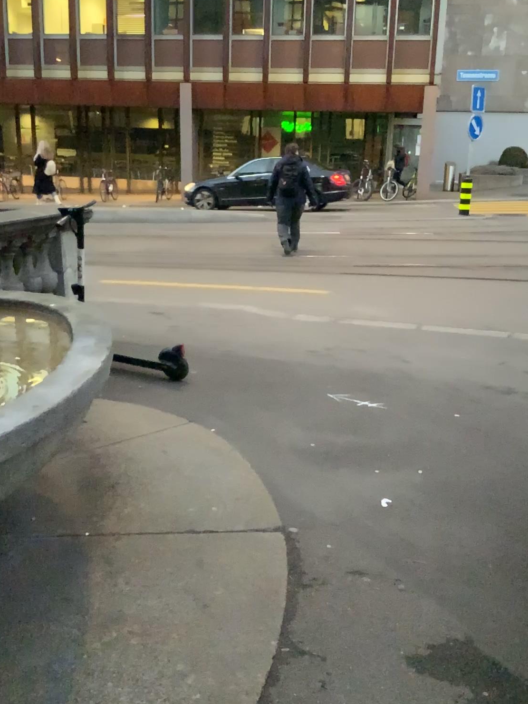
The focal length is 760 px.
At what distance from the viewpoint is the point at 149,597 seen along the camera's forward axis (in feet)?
8.85

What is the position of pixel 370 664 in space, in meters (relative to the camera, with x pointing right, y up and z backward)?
(0.33, -0.98, -2.38)

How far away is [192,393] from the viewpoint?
16.0 feet

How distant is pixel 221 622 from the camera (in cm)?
257

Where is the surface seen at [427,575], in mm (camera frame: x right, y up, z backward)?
(621, -847, -2885)

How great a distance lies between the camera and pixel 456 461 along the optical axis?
3.87 meters

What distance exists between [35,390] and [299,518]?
4.59 ft

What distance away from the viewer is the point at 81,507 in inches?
130

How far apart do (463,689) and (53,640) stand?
1283 millimetres

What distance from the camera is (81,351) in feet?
9.42

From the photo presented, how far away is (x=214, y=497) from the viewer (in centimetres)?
349

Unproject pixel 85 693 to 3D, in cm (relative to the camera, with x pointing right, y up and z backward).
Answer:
(-52, -99, -222)

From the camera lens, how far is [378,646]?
2472mm

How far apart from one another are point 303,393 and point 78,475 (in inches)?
68.4

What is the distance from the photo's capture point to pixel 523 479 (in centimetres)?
367
